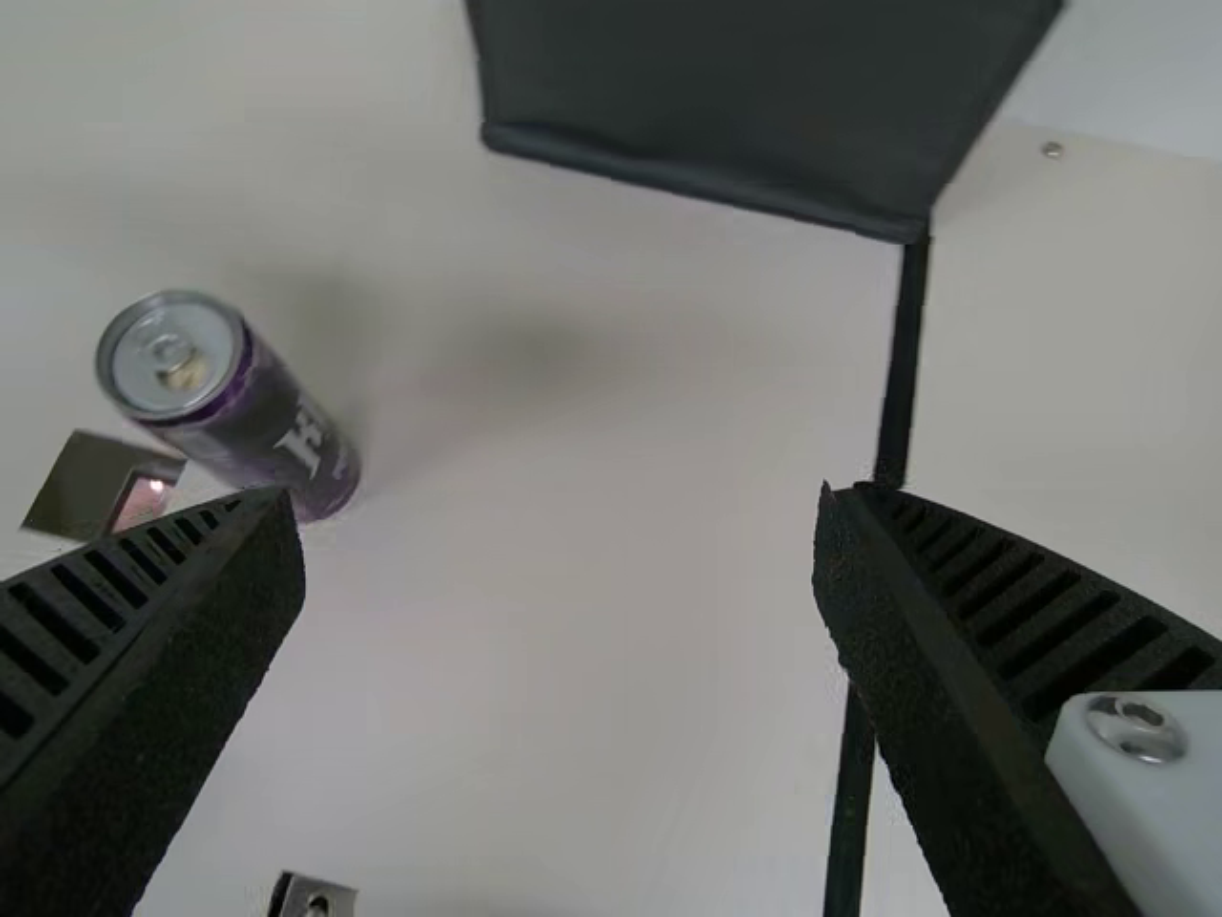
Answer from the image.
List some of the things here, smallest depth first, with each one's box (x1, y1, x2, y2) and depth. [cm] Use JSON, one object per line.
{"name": "purple soda can", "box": [95, 290, 361, 522], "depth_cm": 28.1}
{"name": "black strap", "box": [823, 235, 932, 917], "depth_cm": 37.6}
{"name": "black bag", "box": [468, 0, 1062, 243], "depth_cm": 41.4}
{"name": "silver metal plate", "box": [21, 430, 185, 543], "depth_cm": 41.9}

